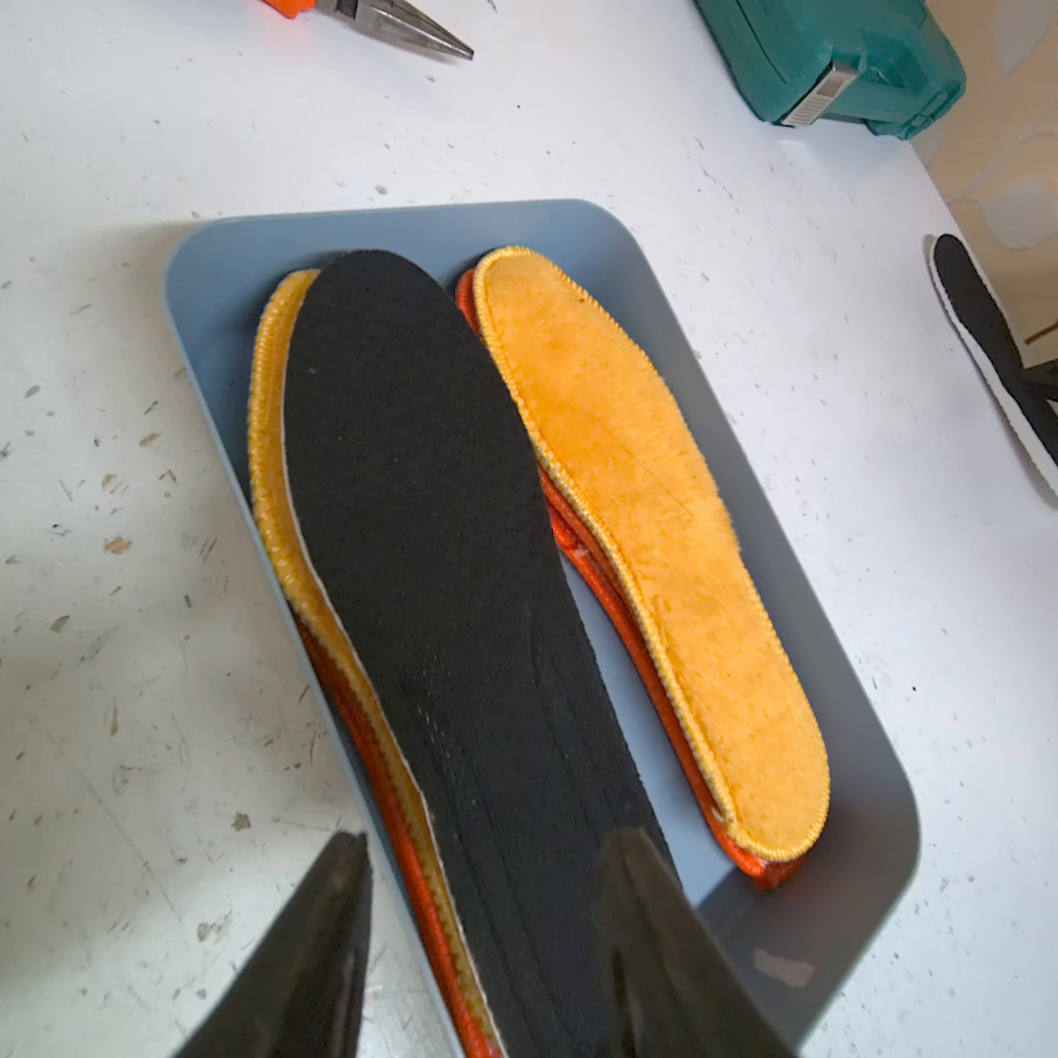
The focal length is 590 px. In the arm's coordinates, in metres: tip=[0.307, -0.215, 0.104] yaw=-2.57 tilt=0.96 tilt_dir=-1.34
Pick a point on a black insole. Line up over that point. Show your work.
Black insole: at (413, 475)
Where the gripper would land: (353, 835)
Gap right in the picture: about 0.000 m
Gap up in the picture: about 0.092 m
Picture right, in the arm's axes = (cos(yaw), sin(yaw)) = (cos(-2.57), sin(-2.57)) = (-0.841, -0.541)
Picture up, in the arm's axes = (-sin(yaw), cos(yaw)) = (0.541, -0.841)
Move = gap right * picture right + gap up * picture up = 0.000 * (-0.841, -0.541) + 0.092 * (0.541, -0.841) = (0.050, -0.077) m
New position = tip + move = (0.307, -0.215) + (0.050, -0.077) = (0.357, -0.292) m
Length of the move = sqrt(0.050^2 + (-0.077)^2) = 0.092 m
Lined up already (within 0.02 m)? 0.092 >= 0.02, so no
